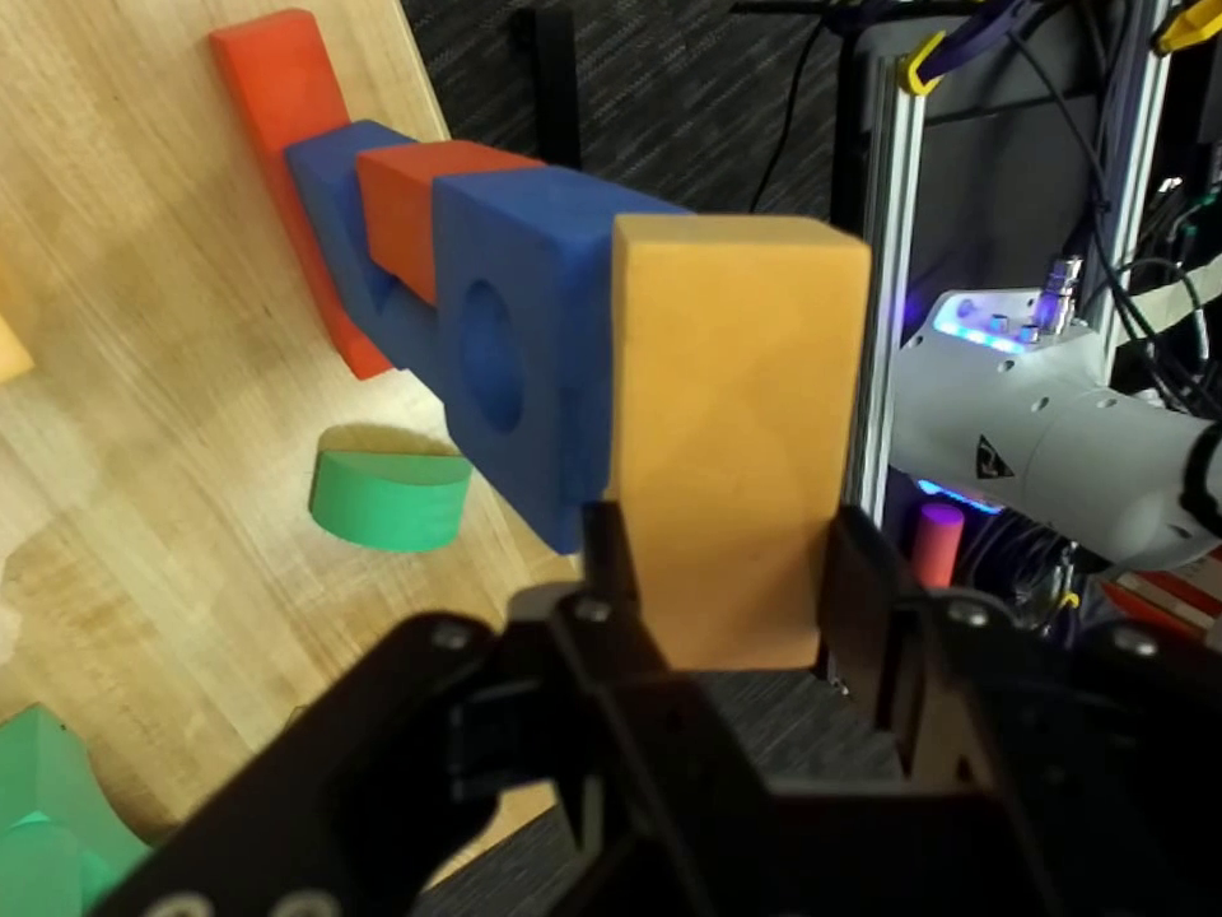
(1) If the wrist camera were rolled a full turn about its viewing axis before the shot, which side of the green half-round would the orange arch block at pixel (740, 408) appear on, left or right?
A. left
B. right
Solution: B.
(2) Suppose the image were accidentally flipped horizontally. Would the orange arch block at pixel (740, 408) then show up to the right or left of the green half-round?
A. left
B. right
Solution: A.
